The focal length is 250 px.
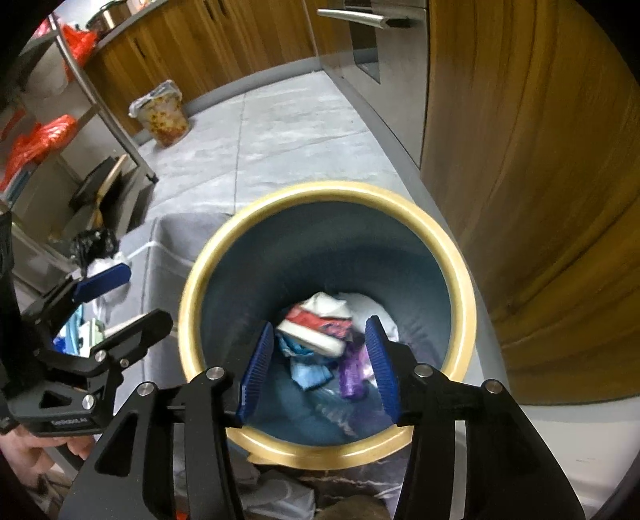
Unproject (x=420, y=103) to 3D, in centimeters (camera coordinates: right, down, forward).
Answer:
(16.3, -26.3, 31.4)

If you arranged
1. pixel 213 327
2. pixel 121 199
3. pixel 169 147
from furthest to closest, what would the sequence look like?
pixel 169 147 > pixel 121 199 > pixel 213 327

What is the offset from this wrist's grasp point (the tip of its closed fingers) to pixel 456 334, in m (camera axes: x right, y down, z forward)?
(0.101, 0.016, 0.030)

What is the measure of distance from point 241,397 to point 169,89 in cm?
129.4

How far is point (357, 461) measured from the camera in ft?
0.421

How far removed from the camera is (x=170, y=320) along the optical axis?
0.389 feet

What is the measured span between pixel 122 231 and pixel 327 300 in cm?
70.5

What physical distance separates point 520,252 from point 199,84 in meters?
1.494

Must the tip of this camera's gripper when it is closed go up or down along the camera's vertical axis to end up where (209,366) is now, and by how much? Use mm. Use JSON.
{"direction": "down", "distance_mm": 60}

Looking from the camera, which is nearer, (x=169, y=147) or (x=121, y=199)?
(x=121, y=199)

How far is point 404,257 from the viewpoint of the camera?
0.257 metres

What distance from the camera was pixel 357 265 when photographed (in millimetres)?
347

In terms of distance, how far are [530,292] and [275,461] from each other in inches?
11.57

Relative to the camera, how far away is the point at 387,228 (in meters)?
0.245

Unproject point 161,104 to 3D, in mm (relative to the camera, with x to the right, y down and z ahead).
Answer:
(-727, -733, 771)

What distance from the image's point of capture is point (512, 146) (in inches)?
6.59

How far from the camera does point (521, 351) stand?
0.716ft

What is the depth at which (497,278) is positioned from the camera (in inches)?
10.33

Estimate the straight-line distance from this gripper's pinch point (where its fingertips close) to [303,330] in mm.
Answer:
193

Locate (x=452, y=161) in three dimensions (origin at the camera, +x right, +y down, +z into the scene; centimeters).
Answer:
(19.2, -14.9, 29.8)

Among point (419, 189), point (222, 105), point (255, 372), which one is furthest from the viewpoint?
point (222, 105)

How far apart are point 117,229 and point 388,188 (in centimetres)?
80.5

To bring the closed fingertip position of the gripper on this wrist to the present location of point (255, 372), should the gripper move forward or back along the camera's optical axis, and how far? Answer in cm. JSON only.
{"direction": "back", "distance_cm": 4.7}

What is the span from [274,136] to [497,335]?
2.812 ft

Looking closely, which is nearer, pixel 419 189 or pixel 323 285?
pixel 323 285

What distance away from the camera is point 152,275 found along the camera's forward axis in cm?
28.8

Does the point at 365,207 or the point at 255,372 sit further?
the point at 365,207
